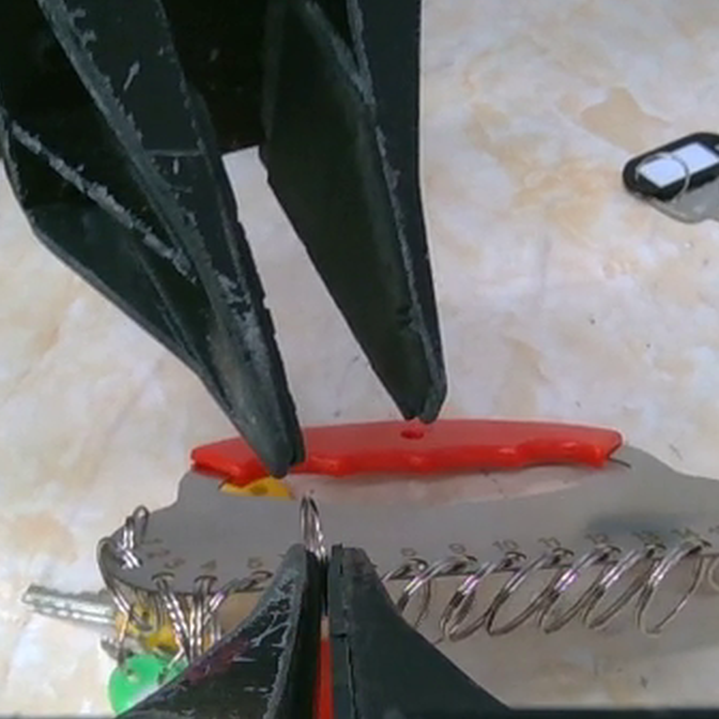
From which side of the photo should a sideways-moving cover start so that the silver key at column 705, row 204 stays visible longer than the red grip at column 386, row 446, right or left?
A) left
B) right
A
After turning this image a quarter turn clockwise, is the silver key at column 705, row 204 below or above the red grip?
A) above
B) below
B
Dragging the black-tagged key at column 685, row 165 to the left in the image: toward the centre or away from the centre?
A) away from the centre
B) toward the centre
B
